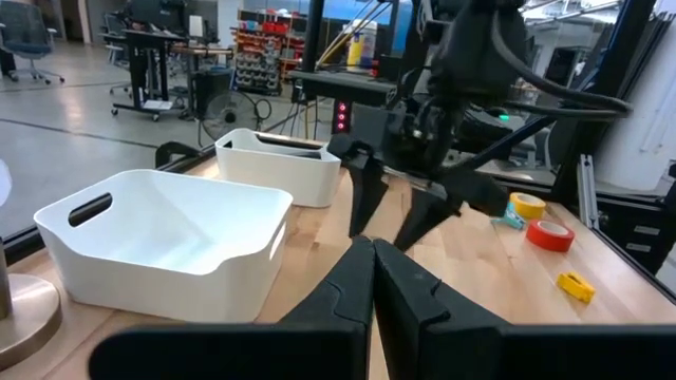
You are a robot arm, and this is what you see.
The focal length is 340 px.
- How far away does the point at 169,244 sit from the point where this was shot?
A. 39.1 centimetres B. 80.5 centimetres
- A.
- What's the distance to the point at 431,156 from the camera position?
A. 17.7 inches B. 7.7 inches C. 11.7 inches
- C.
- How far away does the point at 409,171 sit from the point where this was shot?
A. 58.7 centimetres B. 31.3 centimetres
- B.
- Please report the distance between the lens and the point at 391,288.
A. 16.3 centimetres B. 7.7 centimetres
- B.
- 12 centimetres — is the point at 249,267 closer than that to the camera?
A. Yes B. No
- B.
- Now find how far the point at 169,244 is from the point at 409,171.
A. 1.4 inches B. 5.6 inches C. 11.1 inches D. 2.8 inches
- C.
